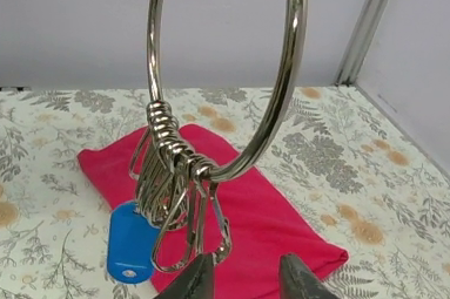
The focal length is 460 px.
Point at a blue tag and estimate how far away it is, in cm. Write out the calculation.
Location: (132, 235)
Endpoints: (109, 241), (154, 244)
Span in the image = sqrt((154 - 109)^2 + (244 - 241)^2) = 45 px
Physical span: about 1.9 cm
Distance from the camera = focal length * physical span / span in the image = 460 * 1.9 / 45 = 19.4 cm
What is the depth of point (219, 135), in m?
0.70
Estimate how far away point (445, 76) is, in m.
0.79
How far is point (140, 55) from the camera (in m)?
0.79
